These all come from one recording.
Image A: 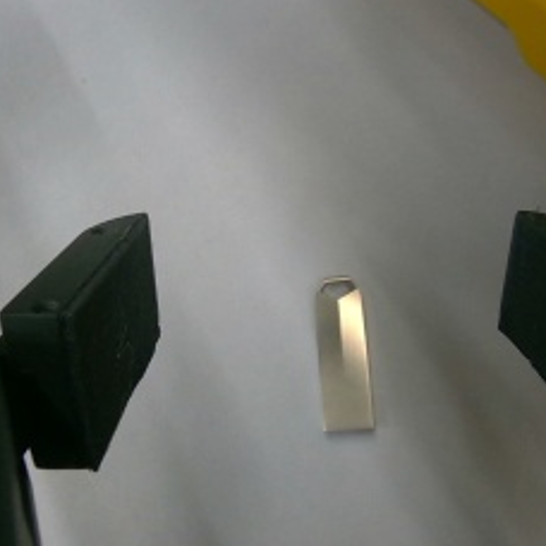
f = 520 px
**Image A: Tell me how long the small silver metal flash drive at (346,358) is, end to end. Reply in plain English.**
The longest measurement of the small silver metal flash drive at (346,358) is around 1.5 inches.

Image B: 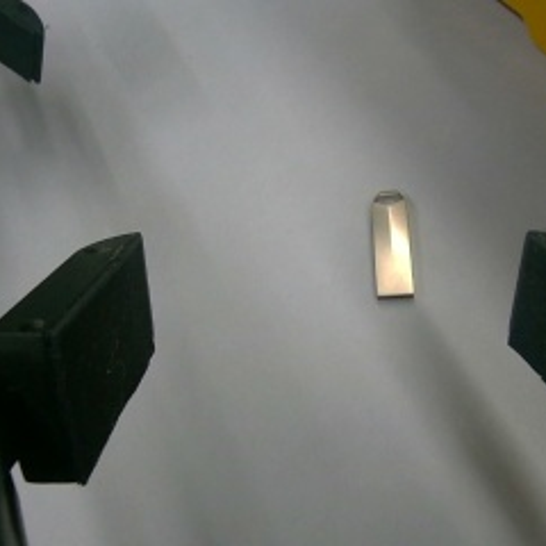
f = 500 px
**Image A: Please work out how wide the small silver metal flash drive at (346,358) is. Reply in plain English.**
The span of the small silver metal flash drive at (346,358) from edge to edge is 0.5 inches.

